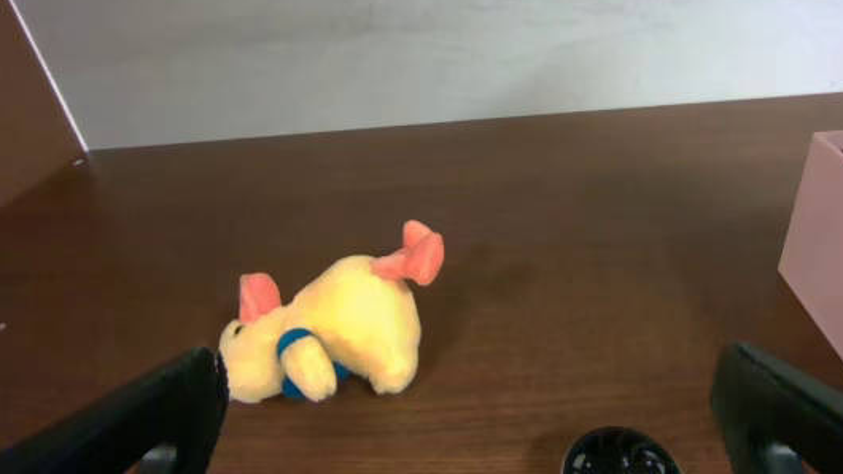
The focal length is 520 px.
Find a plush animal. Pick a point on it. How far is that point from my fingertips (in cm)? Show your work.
Where the fingertips would meet: pixel (467, 371), depth ≈ 9.5 cm
Plush animal: pixel (345, 331), depth ≈ 28.8 cm
Forward = object depth - fingertip depth = 28.8 - 9.5 = 19.3 cm
Right of the fingertips ≈ -7.0 cm
Down from the fingertips ≈ 4.6 cm
Straight-line distance = √(forward² + right² + down²) = √(19.3² + (-7.0)² + 4.6²) = 21.0 cm
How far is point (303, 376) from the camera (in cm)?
27.5
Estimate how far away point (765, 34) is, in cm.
56.1
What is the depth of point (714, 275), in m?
0.352
